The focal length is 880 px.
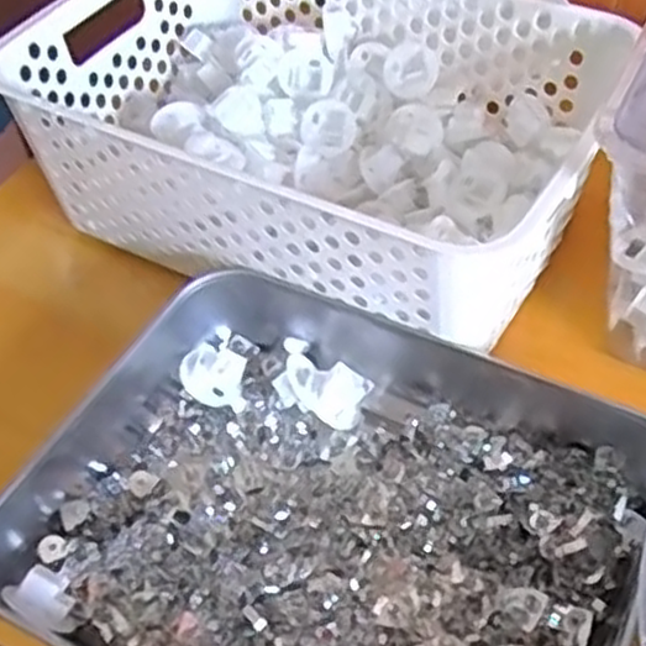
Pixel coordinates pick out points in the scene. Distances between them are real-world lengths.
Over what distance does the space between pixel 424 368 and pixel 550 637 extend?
0.148 meters

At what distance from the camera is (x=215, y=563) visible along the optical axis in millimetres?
391

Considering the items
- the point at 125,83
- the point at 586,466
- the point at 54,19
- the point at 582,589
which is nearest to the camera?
the point at 582,589

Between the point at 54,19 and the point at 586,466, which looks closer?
the point at 586,466

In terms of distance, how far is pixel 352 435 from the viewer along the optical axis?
0.434 metres

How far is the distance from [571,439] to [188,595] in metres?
0.189

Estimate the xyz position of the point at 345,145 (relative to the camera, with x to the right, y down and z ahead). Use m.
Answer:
(0.013, -0.103, 0.510)

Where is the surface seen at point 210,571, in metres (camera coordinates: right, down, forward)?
(-0.049, 0.109, 0.389)

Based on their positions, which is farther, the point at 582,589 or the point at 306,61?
the point at 306,61

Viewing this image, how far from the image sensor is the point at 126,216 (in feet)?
1.628

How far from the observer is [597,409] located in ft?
1.362

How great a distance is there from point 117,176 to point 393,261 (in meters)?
0.163

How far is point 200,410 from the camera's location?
44.8 centimetres

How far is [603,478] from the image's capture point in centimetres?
39.8

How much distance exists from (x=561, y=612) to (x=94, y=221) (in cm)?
33.3

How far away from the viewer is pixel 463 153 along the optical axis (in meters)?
0.511

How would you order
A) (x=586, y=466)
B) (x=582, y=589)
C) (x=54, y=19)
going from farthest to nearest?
1. (x=54, y=19)
2. (x=586, y=466)
3. (x=582, y=589)

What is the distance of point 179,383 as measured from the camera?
453 mm

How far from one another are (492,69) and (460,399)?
0.206 meters

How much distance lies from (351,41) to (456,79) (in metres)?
0.070

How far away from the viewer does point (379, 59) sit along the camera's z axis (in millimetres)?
531

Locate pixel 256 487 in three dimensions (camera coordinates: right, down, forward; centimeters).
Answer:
(-3.2, 7.8, 42.0)
